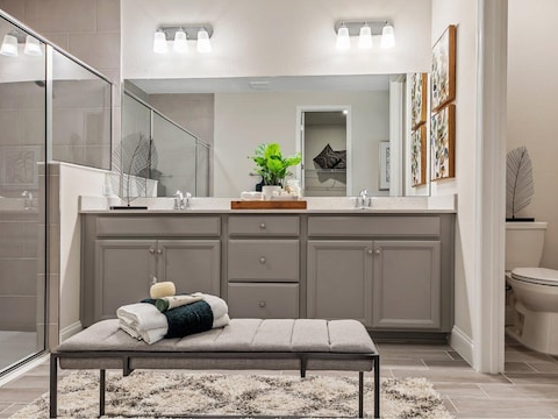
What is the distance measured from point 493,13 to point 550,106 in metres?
1.55

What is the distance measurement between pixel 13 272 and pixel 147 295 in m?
0.84

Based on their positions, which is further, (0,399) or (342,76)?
(342,76)

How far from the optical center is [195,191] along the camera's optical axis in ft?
12.3

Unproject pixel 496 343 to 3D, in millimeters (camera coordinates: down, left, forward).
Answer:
(713, -1154, 2807)

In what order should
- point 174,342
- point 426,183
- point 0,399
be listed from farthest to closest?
point 426,183 → point 0,399 → point 174,342

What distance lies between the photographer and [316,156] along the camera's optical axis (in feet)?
12.3

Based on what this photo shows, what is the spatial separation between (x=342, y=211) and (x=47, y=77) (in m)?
1.99

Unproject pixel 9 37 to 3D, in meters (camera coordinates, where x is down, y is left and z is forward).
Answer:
(-0.93, 1.46, 2.70)

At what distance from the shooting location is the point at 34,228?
113 inches

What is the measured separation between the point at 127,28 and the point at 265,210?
180 centimetres

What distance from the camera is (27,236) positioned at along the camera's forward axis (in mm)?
2807

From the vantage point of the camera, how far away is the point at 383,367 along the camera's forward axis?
281 centimetres

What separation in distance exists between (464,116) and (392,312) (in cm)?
125

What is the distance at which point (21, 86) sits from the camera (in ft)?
9.16

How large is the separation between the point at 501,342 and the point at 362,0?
2.50 m

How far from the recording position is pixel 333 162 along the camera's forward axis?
3.75 meters

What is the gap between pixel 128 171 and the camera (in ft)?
12.5

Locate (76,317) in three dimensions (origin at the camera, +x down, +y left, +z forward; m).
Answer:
(0.69, 1.29, 3.20)

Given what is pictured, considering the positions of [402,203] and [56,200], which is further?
[402,203]

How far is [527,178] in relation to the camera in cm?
387

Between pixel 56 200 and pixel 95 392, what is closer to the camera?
pixel 95 392

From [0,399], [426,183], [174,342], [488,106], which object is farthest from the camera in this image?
[426,183]
